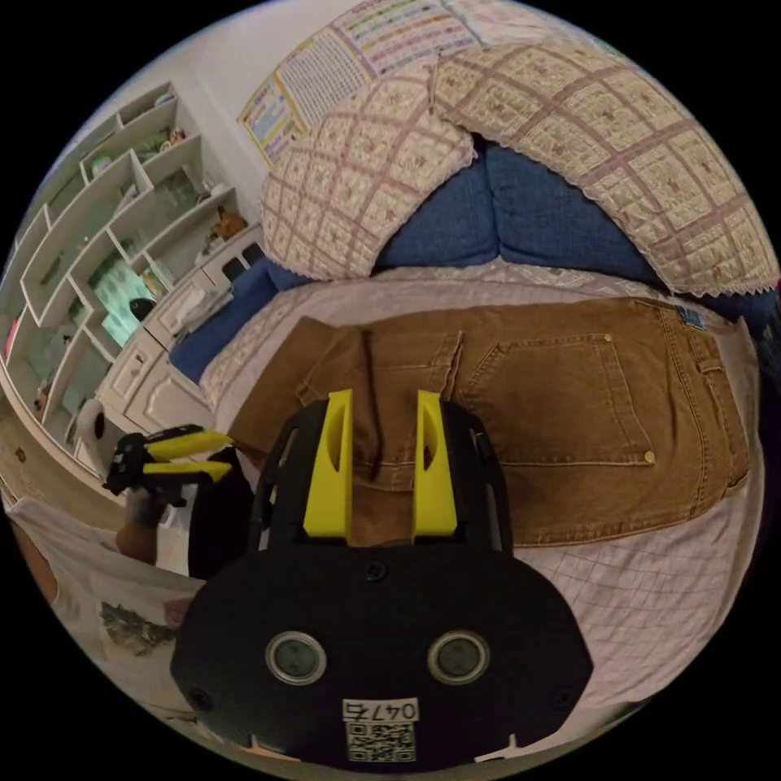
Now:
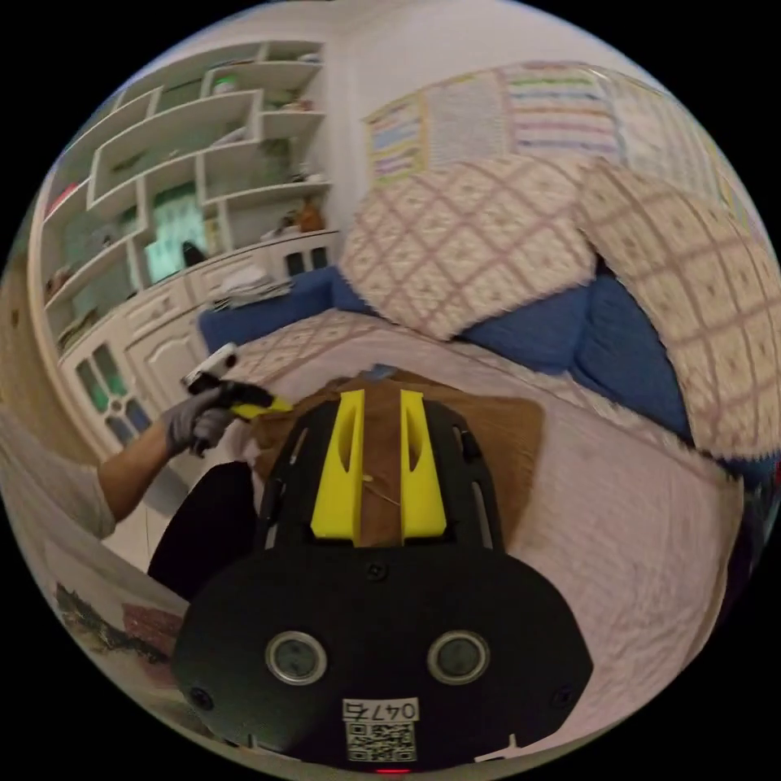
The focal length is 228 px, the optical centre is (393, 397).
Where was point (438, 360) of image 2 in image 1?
[364, 295]
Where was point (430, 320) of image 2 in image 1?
[350, 262]
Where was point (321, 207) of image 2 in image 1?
[237, 209]
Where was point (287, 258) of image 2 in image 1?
[224, 268]
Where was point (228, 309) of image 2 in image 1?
[188, 336]
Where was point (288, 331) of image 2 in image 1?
[246, 329]
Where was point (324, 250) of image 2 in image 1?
[256, 245]
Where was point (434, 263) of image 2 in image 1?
[332, 212]
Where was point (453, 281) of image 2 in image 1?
[351, 219]
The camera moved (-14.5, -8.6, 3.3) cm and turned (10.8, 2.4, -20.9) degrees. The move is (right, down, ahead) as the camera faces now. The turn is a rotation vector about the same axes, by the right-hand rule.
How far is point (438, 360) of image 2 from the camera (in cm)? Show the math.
Same point in image 1: (364, 295)
Lens distortion: small
Corrected for the turn = (364, 295) rotated by (-10.8, -2.4, 20.9) degrees = (385, 337)
Parallax in x = 385 - 438 = -53 px
Pixels from centre = 385 - 393 = -8 px
Depth = (focal length × move right - pixels from centre × move ahead) / parallax = (228 × (-14.5) - (-8) × 3.3) / (-53) = (-3306 - (-26.4)) / (-53) = -3279.6 / (-53) = 61.9 cm
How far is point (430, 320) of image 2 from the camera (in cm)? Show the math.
Same point in image 1: (350, 262)
Lens distortion: too large to triangulate
Depth ≈ 68.3 cm
